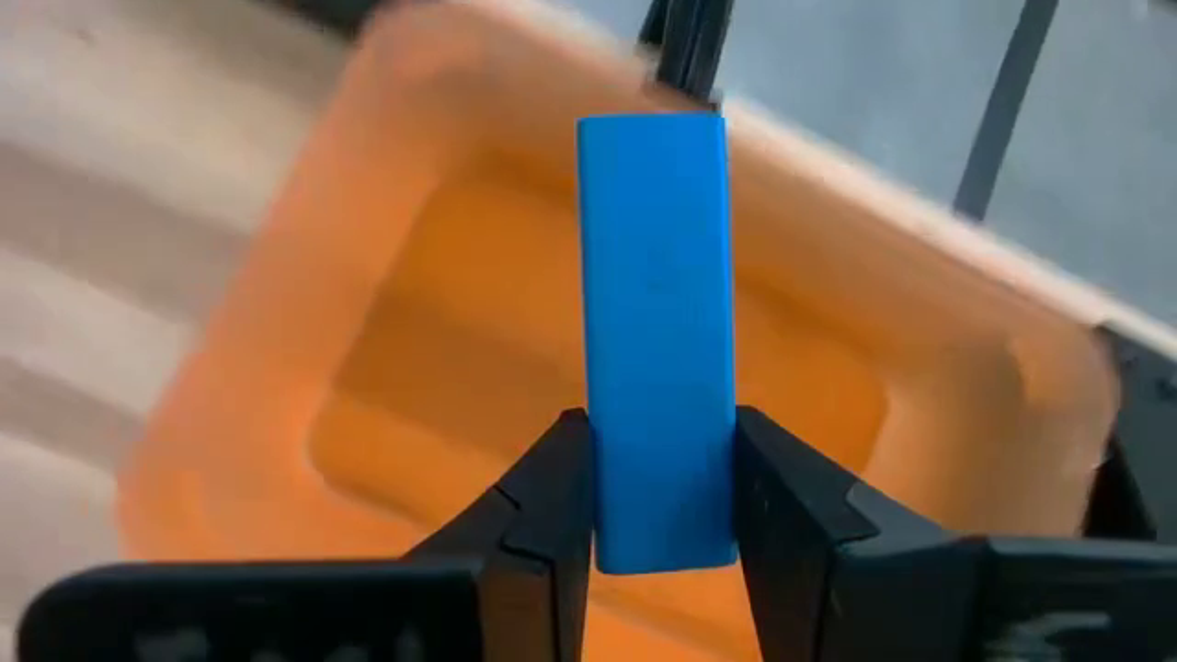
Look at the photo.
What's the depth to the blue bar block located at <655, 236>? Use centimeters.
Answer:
Somewhere near 9.6 cm.
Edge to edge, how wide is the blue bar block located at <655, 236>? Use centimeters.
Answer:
It's about 2.3 cm across.
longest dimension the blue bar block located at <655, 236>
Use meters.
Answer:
Around 0.073 m, longest side.
